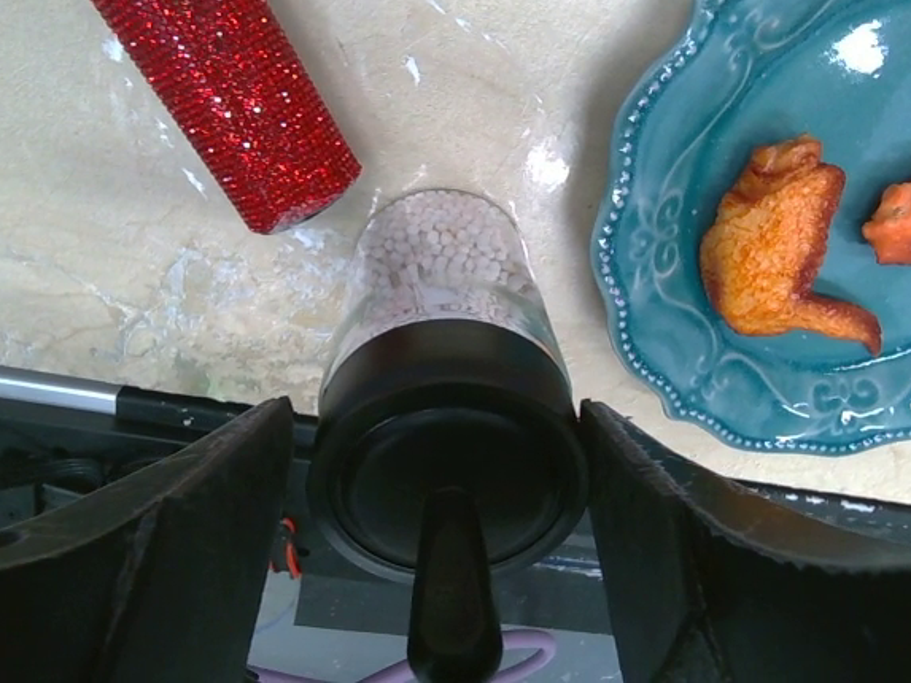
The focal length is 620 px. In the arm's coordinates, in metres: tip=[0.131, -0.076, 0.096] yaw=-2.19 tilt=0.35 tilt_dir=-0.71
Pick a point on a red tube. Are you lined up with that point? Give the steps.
Red tube: pixel (212, 72)
Going straight down, the gripper lands at: (433, 409)
Error right in the picture ≈ -0.055 m
Error up in the picture ≈ 0.070 m
Picture right, in the arm's axes = (cos(yaw), sin(yaw)) = (cos(-2.19), sin(-2.19)) = (-0.580, -0.814)
Picture up, in the arm's axes = (-sin(yaw), cos(yaw)) = (0.814, -0.580)
Move = error right · picture right + error up · picture up = -0.055 · (-0.580, -0.814) + 0.070 · (0.814, -0.580) = (0.089, 0.004) m
Goal = tip + move = (0.131, -0.076) + (0.089, 0.004) = (0.220, -0.072) m
Distance to move = √(0.089² + 0.004²) = 0.089 m
Lined up (within 0.02 m)? 0.089 ≥ 0.02, so no
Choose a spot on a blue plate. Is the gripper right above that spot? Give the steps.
Blue plate: pixel (792, 97)
Going straight down, the gripper lands at: (433, 409)
Error right in the picture ≈ 0.114 m
Error up in the picture ≈ 0.059 m
Picture right, in the arm's axes = (cos(yaw), sin(yaw)) = (cos(-2.19), sin(-2.19)) = (-0.580, -0.814)
Picture up, in the arm's axes = (-sin(yaw), cos(yaw)) = (0.814, -0.580)
Move = error right · picture right + error up · picture up = 0.114 · (-0.580, -0.814) + 0.059 · (0.814, -0.580) = (-0.018, -0.127) m
Goal = tip + move = (0.131, -0.076) + (-0.018, -0.127) = (0.113, -0.203) m
Distance to move = √((-0.018)² + (-0.127)²) = 0.128 m
Lined up (within 0.02 m)? 0.128 ≥ 0.02, so no
